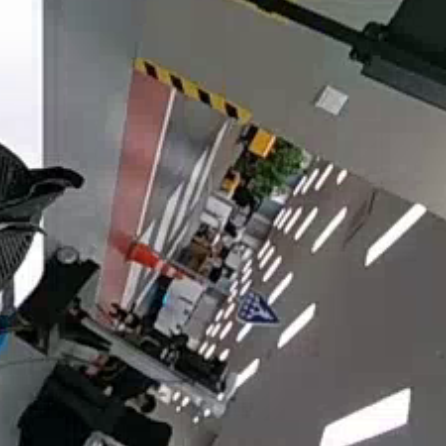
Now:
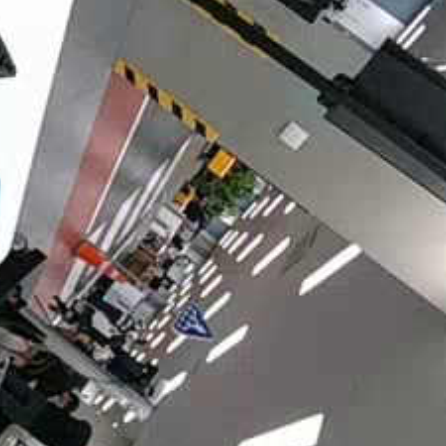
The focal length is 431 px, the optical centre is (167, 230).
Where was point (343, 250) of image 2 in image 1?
[407, 213]
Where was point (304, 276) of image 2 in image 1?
[367, 246]
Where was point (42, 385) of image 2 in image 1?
[117, 390]
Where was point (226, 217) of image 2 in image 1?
[277, 196]
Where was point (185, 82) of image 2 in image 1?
[207, 66]
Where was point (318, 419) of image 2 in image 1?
[405, 395]
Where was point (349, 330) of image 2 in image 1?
[426, 296]
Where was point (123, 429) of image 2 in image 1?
[204, 424]
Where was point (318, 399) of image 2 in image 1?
[400, 372]
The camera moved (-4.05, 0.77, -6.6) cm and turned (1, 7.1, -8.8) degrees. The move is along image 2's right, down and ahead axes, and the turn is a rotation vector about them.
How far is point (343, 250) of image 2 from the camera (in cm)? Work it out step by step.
In image 1: (407, 213)
Lens distortion: small
With the camera's turn undone = (407, 213) rotated by (-1, -7.1, 8.8) degrees = (341, 252)
Disparity in x = 341 - 343 = -2 px, too small to triangulate
Depth by eye: about 519.4 cm
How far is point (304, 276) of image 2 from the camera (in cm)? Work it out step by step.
In image 1: (367, 246)
Lens distortion: small
With the camera's turn undone = (367, 246) rotated by (-1, -7.1, 8.8) degrees = (301, 278)
Disparity in x = 301 - 304 = -3 px, too small to triangulate
Depth by eye: about 577.9 cm
